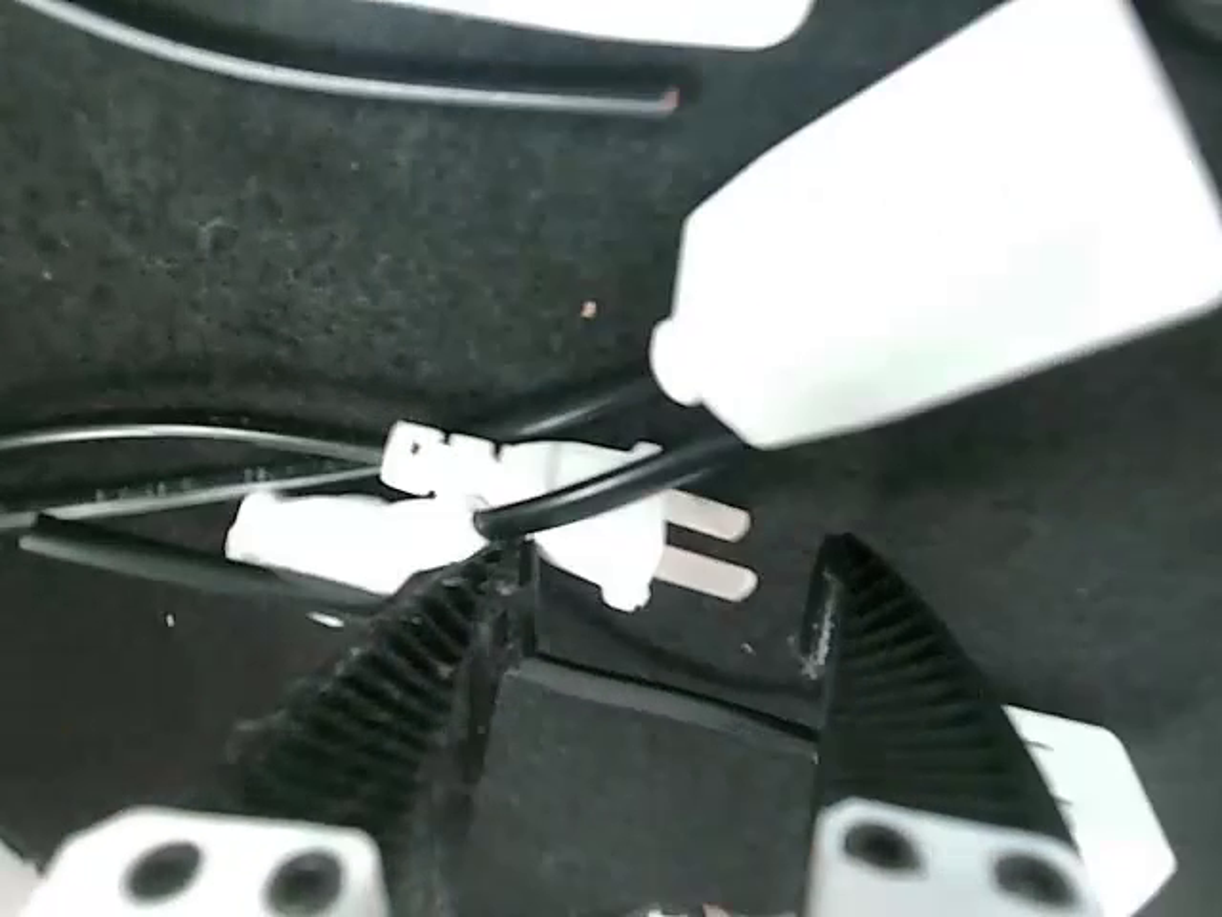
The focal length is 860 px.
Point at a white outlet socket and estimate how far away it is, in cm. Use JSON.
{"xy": [957, 249], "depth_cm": 7.9}
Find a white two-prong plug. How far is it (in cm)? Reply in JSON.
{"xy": [602, 553], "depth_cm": 12.7}
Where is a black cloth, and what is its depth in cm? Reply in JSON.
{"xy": [228, 249], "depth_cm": 11.0}
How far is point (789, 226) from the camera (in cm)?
8.7
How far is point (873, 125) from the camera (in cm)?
8.2
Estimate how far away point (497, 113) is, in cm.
9.9
